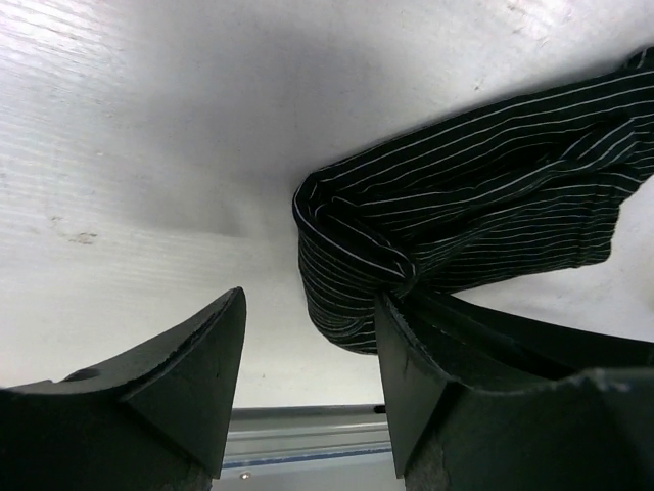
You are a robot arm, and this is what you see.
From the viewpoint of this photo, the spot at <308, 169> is 6.1 in away.
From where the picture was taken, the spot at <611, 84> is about 5.8 in away.
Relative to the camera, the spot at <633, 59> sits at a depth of 6.0 in.
